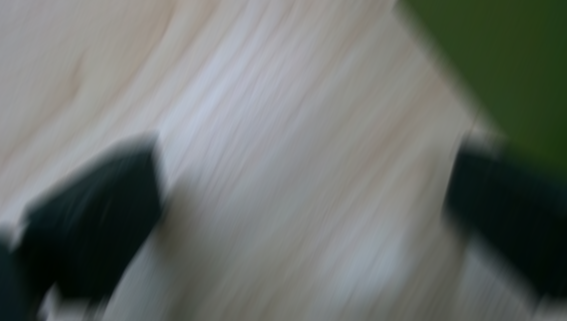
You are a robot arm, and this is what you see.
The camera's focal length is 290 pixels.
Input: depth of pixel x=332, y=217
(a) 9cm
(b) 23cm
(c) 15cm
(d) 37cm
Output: a
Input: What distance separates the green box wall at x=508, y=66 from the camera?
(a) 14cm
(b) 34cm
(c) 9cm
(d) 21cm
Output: c
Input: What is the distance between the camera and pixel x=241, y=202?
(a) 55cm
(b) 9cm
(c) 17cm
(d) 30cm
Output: b
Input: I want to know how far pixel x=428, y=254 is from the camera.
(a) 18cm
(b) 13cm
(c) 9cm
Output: c
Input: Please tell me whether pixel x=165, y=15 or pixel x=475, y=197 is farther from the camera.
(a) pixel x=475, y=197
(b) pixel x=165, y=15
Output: b
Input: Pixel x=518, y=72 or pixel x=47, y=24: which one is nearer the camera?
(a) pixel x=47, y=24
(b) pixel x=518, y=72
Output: b
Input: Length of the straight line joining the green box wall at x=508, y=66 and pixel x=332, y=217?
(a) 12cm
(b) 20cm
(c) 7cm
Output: c
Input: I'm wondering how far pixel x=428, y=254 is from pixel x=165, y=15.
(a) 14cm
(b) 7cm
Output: a
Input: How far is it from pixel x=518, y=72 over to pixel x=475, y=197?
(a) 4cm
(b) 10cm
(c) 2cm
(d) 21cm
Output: a
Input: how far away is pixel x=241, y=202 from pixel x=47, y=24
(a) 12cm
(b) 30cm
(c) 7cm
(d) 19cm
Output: a
